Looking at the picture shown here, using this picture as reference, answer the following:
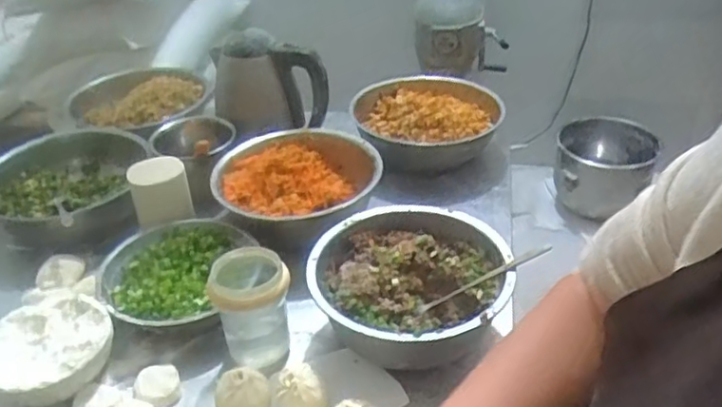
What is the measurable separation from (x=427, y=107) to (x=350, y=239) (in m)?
0.380

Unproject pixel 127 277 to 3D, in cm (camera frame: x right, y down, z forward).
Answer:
(-30.0, 9.5, 83.6)

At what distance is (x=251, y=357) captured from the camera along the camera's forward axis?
0.743 meters

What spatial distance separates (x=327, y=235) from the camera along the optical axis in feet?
2.633

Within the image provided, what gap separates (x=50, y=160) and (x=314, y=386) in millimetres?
636

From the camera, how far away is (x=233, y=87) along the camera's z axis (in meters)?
1.071

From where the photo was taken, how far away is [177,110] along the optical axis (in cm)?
111.5

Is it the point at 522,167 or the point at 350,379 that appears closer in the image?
the point at 350,379

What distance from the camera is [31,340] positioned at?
2.452 ft

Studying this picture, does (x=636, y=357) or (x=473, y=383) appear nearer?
(x=636, y=357)

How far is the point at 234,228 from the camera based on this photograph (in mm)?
879

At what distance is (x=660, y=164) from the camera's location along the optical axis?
201.6cm

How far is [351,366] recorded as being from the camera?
752 millimetres

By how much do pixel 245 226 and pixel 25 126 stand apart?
1437 mm

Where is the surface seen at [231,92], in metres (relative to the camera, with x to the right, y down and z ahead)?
(-0.217, -0.186, 1.088)

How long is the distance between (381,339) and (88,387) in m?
0.339

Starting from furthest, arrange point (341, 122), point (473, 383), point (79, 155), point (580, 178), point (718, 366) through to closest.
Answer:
point (580, 178) > point (341, 122) > point (79, 155) > point (473, 383) > point (718, 366)

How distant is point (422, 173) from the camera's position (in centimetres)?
110.1

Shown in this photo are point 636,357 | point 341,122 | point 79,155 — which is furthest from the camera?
point 341,122

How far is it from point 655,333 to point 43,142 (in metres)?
0.971

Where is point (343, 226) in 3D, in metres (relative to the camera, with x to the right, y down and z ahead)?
(-0.022, 0.029, 0.816)

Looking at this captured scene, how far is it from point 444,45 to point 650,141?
2.978 ft
